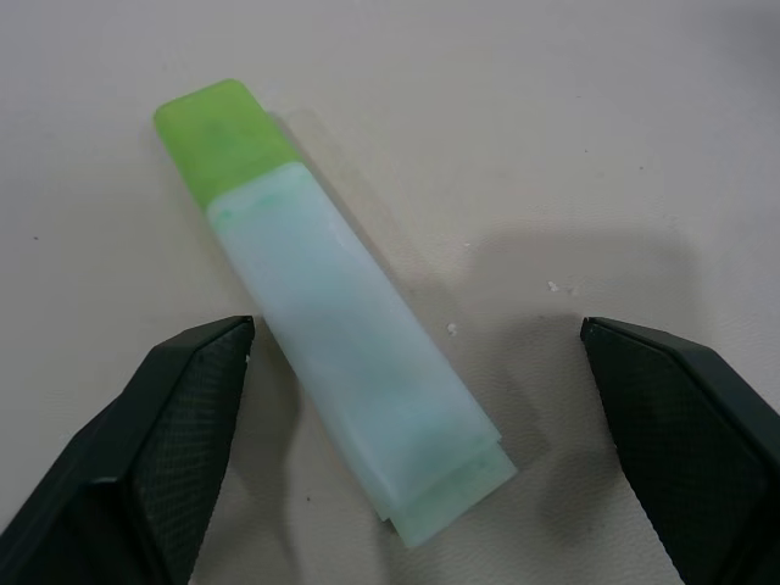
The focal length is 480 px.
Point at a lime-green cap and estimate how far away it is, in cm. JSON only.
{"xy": [227, 140], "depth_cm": 10.6}
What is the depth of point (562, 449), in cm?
9.2
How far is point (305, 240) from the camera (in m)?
0.10
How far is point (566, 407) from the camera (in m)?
0.10
